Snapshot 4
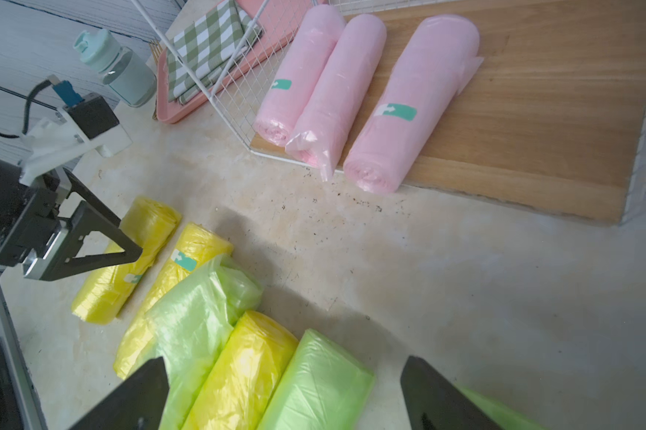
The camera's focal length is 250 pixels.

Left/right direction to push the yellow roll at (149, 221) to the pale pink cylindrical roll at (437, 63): right.
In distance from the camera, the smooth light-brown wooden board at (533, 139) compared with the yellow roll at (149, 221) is closer.
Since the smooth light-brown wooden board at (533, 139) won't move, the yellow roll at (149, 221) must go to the right in the image to meet it.
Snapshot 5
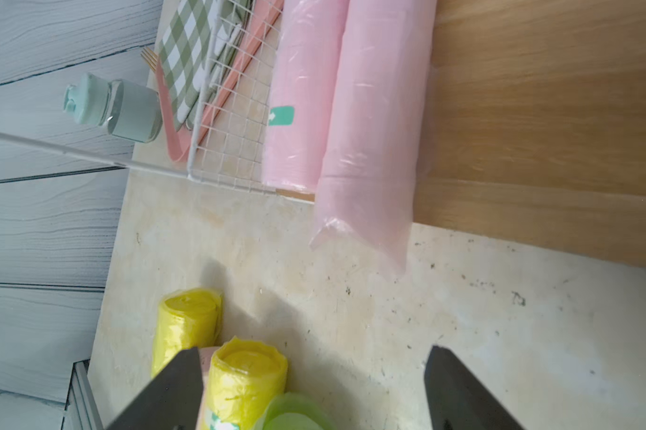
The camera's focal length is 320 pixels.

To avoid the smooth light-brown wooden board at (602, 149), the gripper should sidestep left.
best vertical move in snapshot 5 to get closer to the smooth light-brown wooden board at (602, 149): up
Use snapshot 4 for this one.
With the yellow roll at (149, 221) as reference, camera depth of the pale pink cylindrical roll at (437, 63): closer.
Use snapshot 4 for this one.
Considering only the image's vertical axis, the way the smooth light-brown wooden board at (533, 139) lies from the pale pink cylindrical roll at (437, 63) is down.
